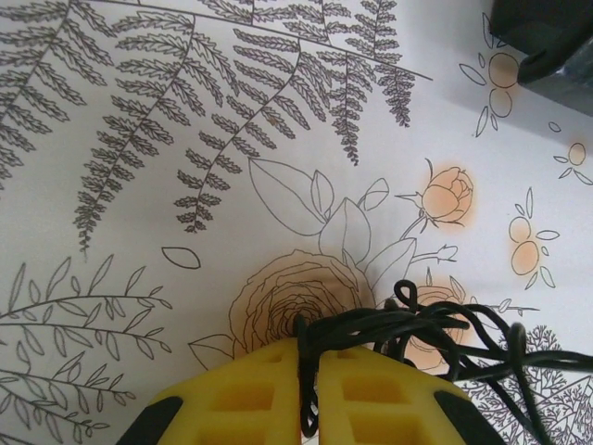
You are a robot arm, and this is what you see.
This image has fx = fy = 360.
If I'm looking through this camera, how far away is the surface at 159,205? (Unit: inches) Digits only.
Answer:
3.2
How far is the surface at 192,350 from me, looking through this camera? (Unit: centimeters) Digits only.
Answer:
8.5
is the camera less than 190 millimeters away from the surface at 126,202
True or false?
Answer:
True.
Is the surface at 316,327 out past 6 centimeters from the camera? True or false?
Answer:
True.
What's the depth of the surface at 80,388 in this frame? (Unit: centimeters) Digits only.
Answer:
7.8
